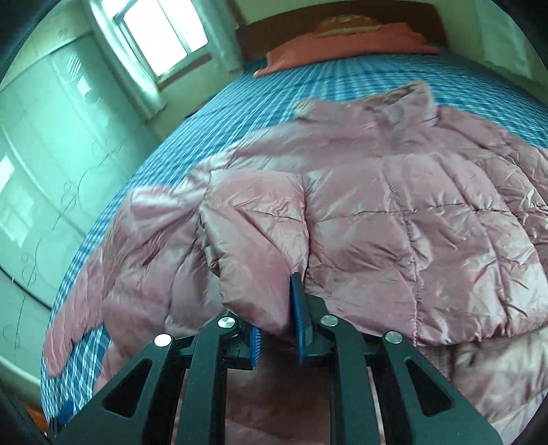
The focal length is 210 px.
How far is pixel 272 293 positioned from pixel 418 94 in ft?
0.991

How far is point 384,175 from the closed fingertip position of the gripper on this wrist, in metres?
0.116

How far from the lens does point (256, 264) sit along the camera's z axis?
0.308ft

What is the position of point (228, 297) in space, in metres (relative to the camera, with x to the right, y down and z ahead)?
(-0.019, 0.027, 0.081)

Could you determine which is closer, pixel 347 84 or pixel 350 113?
pixel 350 113

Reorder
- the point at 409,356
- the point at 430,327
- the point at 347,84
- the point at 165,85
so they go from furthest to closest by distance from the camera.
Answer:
the point at 165,85
the point at 347,84
the point at 430,327
the point at 409,356

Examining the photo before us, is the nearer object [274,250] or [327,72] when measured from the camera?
[274,250]

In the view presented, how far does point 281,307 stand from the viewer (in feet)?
0.291

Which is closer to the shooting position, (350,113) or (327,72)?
(350,113)

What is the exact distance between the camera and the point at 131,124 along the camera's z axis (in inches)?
61.69

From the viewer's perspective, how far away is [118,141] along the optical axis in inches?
57.90

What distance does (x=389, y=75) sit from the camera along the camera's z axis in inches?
14.73

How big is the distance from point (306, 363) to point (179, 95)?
2107mm

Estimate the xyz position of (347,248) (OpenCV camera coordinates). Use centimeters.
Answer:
(4.3, 1.0, 12.1)

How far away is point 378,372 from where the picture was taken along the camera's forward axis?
54mm

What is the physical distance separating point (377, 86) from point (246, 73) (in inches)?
42.19

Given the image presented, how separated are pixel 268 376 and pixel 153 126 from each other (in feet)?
8.049

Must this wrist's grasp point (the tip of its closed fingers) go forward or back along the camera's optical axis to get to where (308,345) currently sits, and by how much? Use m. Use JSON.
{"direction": "back", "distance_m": 0.063}

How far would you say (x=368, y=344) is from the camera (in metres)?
0.065

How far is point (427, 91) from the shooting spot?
0.177m

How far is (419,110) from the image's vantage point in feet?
0.608

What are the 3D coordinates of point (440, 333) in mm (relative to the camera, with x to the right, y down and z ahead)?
(90, 56, 77)

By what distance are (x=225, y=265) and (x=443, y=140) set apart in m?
0.237

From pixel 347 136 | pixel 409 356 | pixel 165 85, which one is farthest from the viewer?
pixel 165 85

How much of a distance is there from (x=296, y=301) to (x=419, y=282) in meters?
0.075

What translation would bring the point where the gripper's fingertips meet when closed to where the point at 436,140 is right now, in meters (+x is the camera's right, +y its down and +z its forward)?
(0.169, -0.131, 0.028)

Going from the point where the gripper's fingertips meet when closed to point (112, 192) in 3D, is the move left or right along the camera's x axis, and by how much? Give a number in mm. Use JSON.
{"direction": "left", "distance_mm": 1490}
